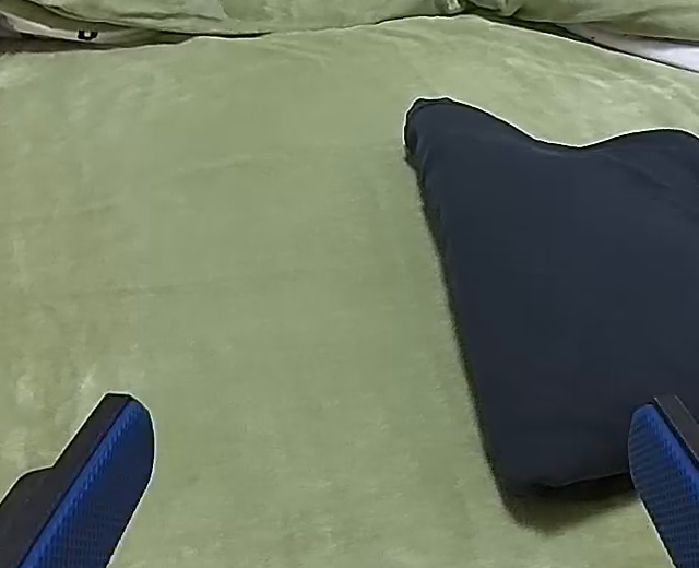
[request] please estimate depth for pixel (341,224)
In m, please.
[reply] 0.51
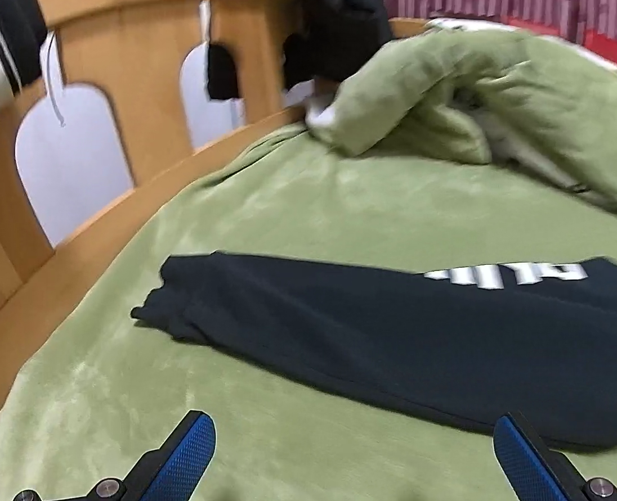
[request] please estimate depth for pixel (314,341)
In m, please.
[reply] 0.24
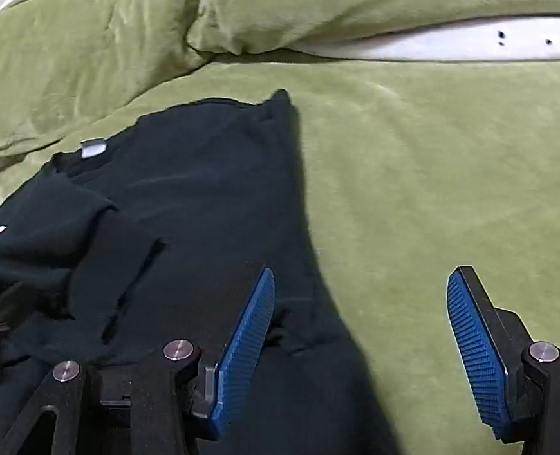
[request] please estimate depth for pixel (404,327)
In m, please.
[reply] 0.21
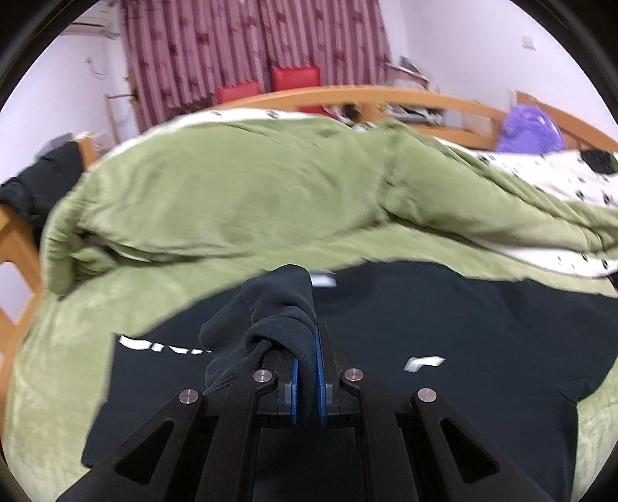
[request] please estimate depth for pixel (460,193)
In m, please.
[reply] 0.33
